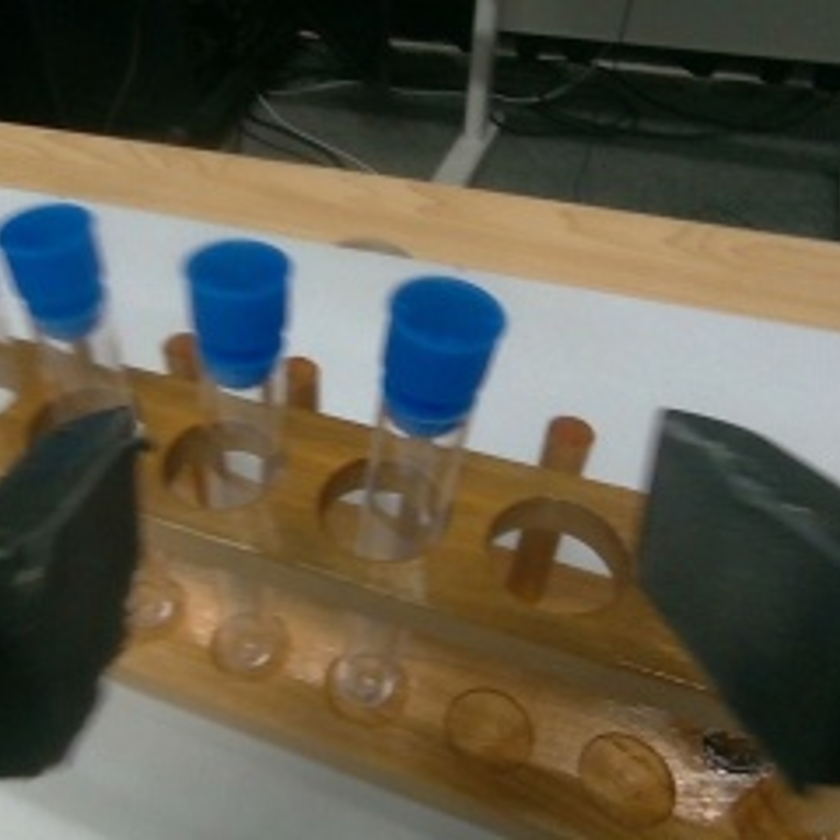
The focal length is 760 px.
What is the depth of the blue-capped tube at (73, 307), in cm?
12.8
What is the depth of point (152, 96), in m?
1.519
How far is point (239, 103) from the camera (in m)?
1.788
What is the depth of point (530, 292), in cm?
30.9
